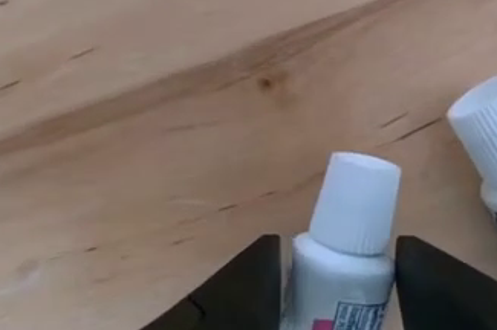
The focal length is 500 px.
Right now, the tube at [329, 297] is 1.4 cm from the gripper tips.
